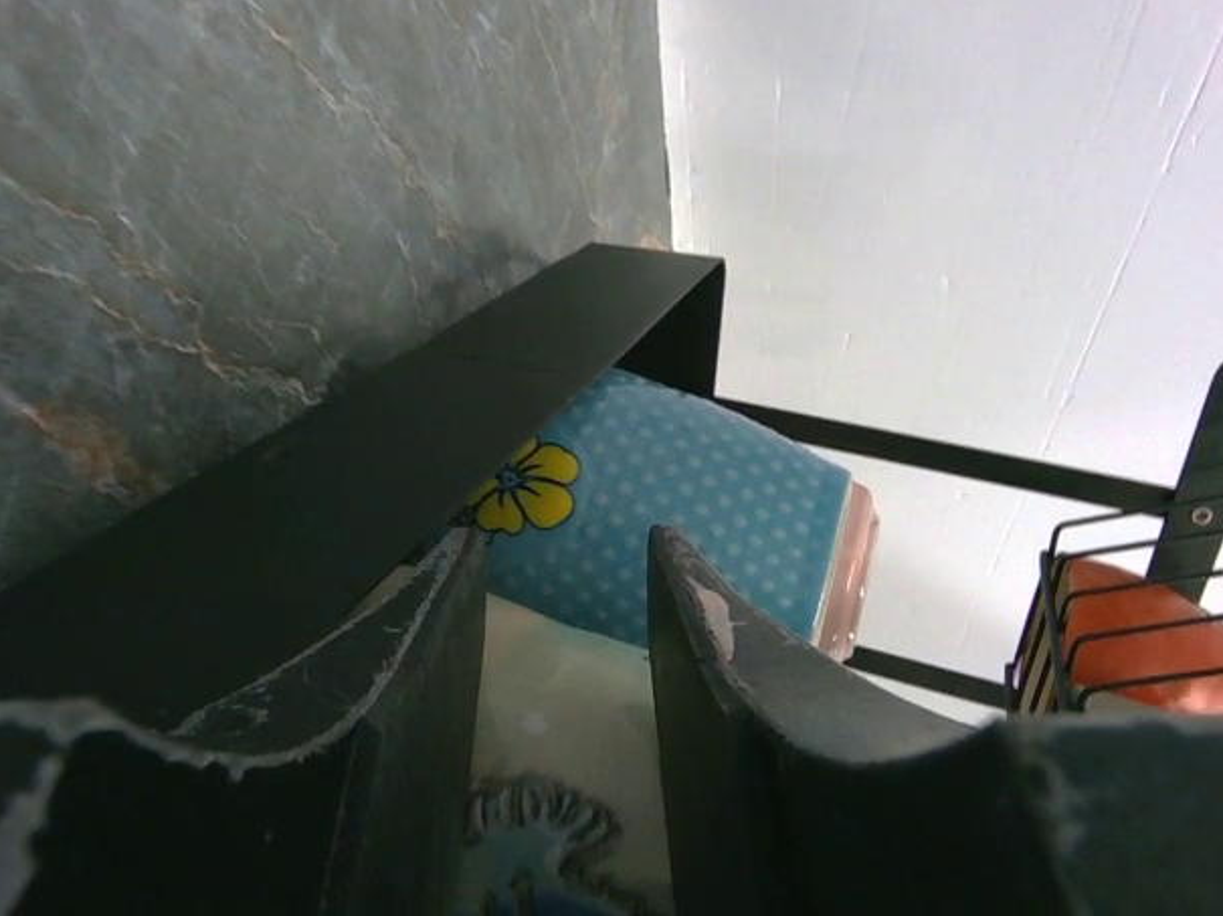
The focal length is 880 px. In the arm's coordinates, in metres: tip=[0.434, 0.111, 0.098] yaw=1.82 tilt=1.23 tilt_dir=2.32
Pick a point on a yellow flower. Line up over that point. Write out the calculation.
Yellow flower: at (520, 500)
Where the gripper would land: (211, 470)
Offset right in the picture: about 0.043 m
Offset up in the picture: about -0.018 m
Picture right, in the arm's axes = (cos(yaw), sin(yaw)) = (cos(1.82), sin(1.82)) = (-0.247, 0.969)
Picture up, in the arm's axes = (-sin(yaw), cos(yaw)) = (-0.969, -0.247)
Move = offset right * picture right + offset up * picture up = 0.043 * (-0.247, 0.969) + (-0.018) * (-0.969, -0.247) = (0.007, 0.046) m
New position = tip + move = (0.434, 0.111) + (0.007, 0.046) = (0.441, 0.157) m
Length of the move = sqrt(0.007^2 + 0.046^2) = 0.047 m
Already lined up (within 0.02 m)? 0.047 >= 0.02, so no
